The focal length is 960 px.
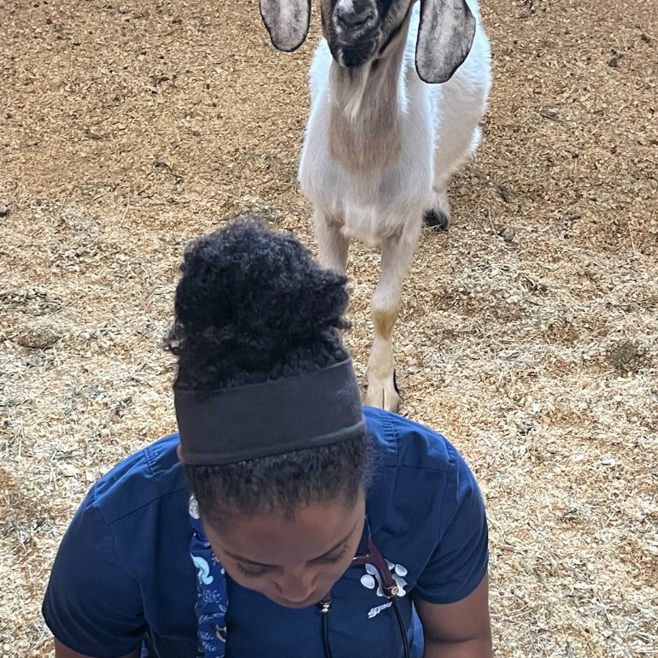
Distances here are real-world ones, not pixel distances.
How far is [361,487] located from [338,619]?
27 centimetres

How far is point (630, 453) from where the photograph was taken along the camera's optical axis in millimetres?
2666

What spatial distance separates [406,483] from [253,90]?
9.93 ft

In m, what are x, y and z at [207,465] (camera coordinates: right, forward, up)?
(-0.15, 1.14, -0.16)

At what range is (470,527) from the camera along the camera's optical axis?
1414 mm

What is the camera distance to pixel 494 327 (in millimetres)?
3071

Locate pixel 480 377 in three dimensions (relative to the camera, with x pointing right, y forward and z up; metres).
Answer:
(0.46, 2.91, -0.15)

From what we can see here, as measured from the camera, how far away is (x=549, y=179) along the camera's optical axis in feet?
12.2

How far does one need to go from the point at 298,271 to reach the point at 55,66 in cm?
340

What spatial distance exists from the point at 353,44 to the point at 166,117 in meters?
1.87

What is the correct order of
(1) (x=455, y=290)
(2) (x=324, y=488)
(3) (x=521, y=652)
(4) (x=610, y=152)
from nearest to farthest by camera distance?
(2) (x=324, y=488), (3) (x=521, y=652), (1) (x=455, y=290), (4) (x=610, y=152)

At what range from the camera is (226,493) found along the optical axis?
1143 millimetres

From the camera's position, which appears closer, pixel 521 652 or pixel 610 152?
pixel 521 652

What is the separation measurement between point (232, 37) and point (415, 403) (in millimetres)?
2288

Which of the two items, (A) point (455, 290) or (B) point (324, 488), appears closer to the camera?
(B) point (324, 488)

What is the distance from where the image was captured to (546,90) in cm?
411

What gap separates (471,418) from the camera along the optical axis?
9.12ft

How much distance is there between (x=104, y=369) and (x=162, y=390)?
20 centimetres

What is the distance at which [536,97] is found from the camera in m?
4.08

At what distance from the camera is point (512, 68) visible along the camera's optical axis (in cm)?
422

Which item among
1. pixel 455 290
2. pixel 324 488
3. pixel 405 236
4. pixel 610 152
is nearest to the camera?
pixel 324 488

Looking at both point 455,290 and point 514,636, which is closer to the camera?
point 514,636

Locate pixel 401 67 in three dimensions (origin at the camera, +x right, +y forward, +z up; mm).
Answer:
(188, 2479, 679)
